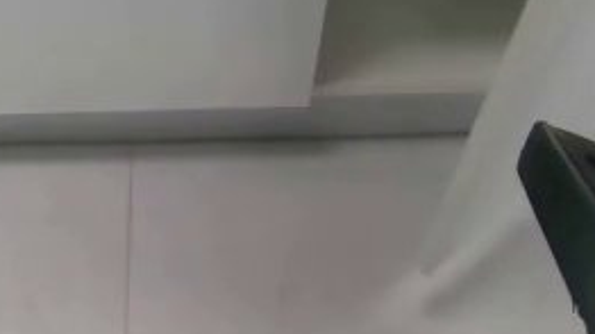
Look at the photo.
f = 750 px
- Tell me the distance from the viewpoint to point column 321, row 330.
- approximately 32.2 inches
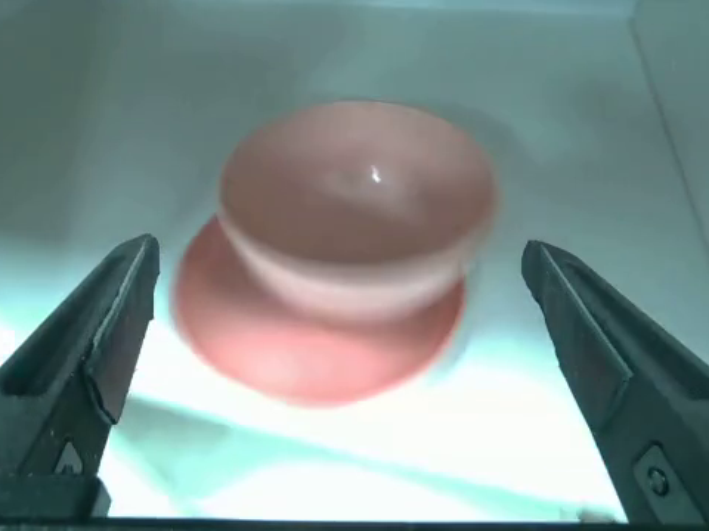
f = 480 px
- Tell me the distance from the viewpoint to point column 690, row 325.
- approximately 12.3 inches
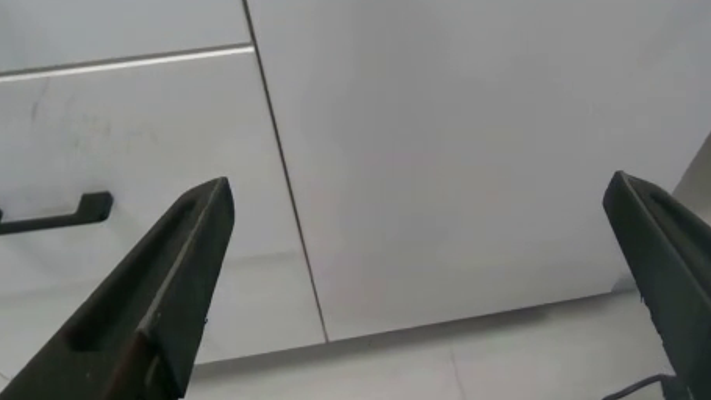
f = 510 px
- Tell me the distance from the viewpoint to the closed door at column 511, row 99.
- approximately 15.5 inches
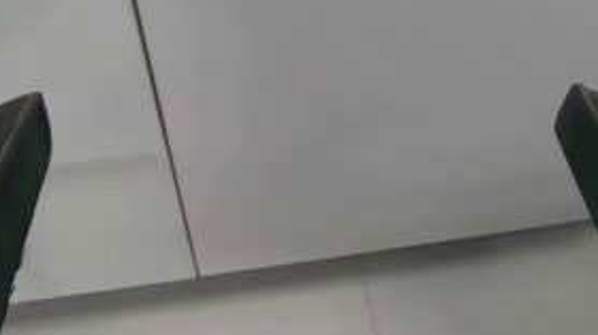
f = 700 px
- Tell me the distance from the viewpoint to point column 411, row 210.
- approximately 25.0 inches
